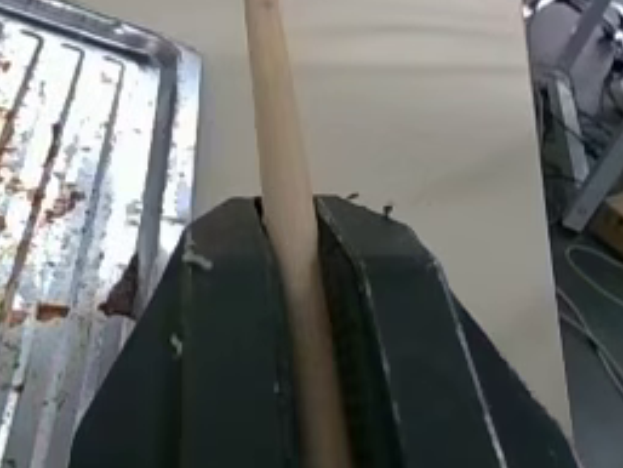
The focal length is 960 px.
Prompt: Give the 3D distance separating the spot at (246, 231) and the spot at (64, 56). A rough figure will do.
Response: About 9 in.

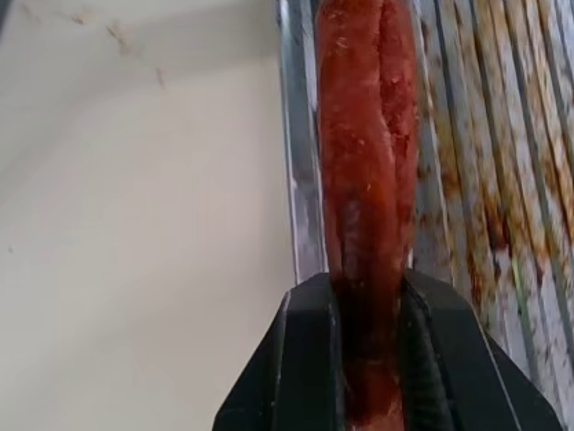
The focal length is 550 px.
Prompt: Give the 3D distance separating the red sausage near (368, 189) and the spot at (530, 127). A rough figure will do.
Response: About 4 in.

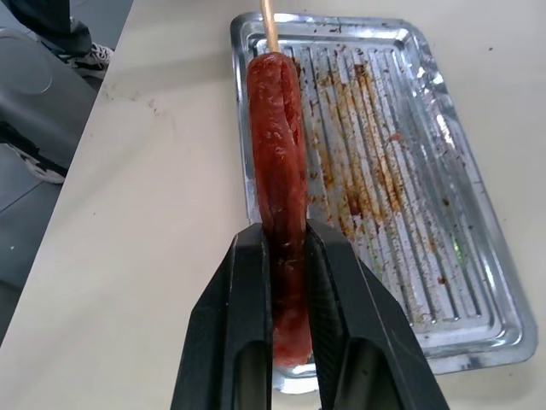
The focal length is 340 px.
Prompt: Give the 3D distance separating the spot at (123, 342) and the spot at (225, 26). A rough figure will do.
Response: About 8 in.

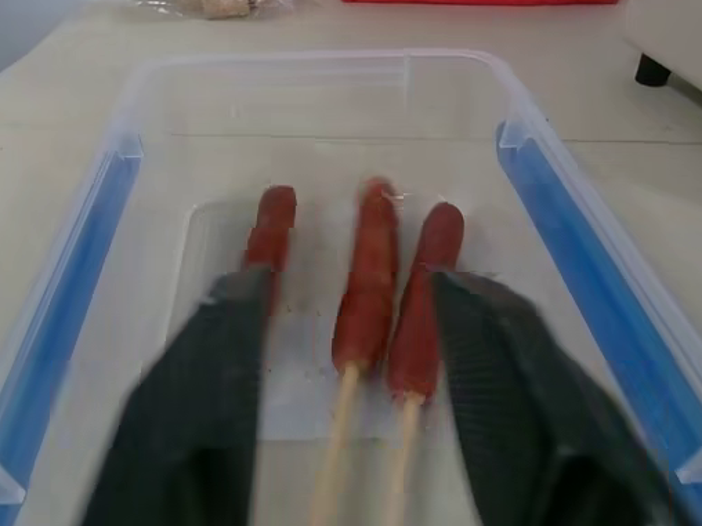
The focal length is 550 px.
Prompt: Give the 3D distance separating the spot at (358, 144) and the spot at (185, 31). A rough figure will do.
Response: About 8 in.

